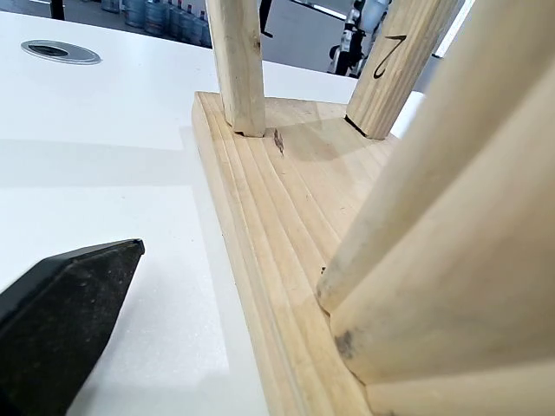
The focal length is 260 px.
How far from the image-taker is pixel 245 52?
13.9 centimetres

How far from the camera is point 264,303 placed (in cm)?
8.0

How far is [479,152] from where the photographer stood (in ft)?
0.118

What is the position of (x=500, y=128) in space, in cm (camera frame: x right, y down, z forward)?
(2.9, -1.3, 3.4)

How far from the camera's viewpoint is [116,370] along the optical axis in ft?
0.262

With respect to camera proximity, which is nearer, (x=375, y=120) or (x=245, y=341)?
(x=245, y=341)

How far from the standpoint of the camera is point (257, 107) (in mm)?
145

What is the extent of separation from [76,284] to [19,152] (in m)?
0.114

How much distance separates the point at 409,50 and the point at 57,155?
8.87 inches

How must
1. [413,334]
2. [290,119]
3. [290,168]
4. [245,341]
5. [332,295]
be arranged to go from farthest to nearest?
1. [290,119]
2. [290,168]
3. [245,341]
4. [332,295]
5. [413,334]

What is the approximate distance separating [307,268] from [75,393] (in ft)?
0.230

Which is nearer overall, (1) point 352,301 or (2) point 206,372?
(1) point 352,301

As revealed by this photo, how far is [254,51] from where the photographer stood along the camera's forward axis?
0.140 meters

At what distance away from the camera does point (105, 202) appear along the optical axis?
0.124 metres

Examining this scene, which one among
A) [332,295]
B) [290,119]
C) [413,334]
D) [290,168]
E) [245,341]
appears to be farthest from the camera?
[290,119]

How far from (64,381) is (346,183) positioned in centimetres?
13.2

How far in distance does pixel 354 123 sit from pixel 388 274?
0.188 meters

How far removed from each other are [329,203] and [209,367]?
3.20 inches

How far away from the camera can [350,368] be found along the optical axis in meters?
0.064

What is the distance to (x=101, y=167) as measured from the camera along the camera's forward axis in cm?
14.0

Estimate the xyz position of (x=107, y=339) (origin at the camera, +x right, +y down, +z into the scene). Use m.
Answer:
(-0.052, 0.034, 0.080)

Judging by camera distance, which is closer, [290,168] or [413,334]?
[413,334]

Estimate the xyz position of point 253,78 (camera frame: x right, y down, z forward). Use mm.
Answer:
(-12, -77, 137)
